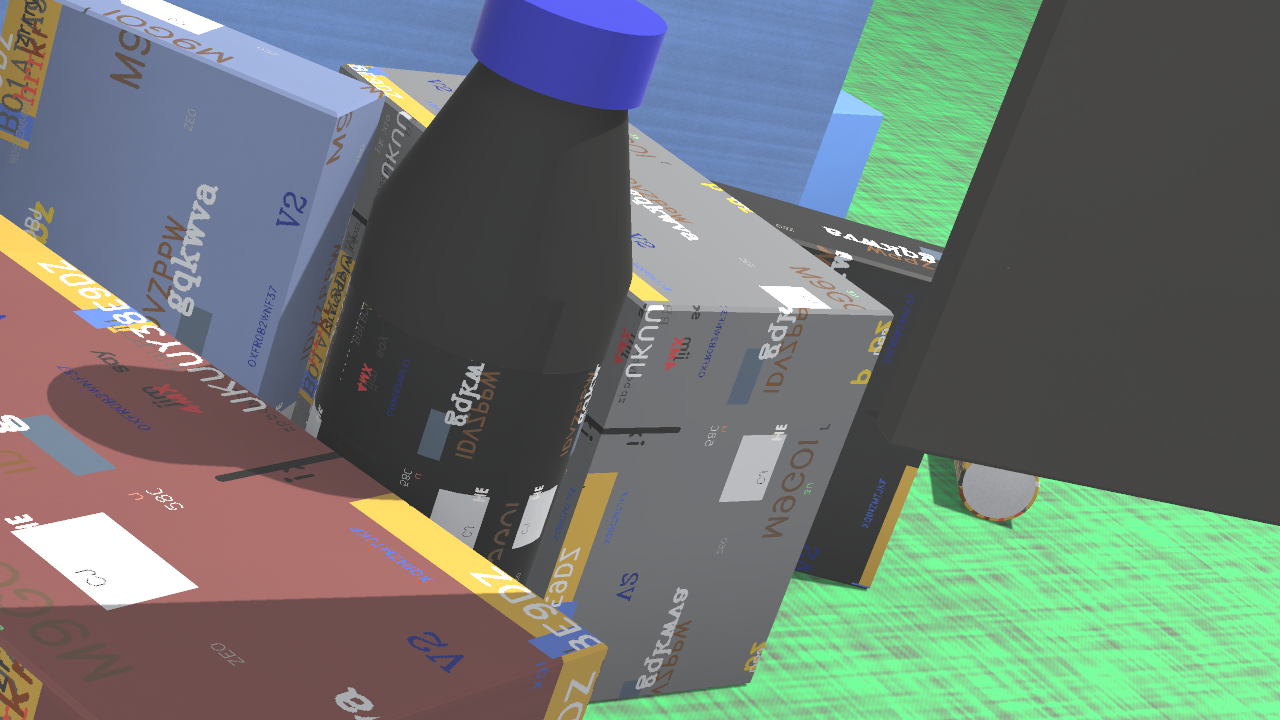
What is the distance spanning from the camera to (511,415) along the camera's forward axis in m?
0.397

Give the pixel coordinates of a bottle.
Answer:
(495, 277)

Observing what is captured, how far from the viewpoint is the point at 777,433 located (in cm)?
46.8

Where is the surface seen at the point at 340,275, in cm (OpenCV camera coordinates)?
(-6.3, -1.8, 50.4)

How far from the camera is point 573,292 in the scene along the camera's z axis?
0.391 meters

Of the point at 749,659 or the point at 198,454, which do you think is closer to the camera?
the point at 198,454

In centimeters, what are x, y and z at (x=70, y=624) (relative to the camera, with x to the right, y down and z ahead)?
(-7.8, 3.6, 32.9)

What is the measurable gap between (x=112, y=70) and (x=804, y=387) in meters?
0.151

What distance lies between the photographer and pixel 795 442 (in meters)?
0.472

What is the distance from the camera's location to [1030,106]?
0.376m

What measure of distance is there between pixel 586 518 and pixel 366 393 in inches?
2.53

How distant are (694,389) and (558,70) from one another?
87mm

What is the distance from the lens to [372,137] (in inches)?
19.29

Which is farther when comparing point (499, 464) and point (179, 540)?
point (499, 464)

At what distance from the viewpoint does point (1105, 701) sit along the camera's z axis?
1.806 feet

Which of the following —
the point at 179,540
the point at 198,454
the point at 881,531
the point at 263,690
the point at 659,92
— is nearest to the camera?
the point at 263,690

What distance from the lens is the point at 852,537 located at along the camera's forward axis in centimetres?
55.7
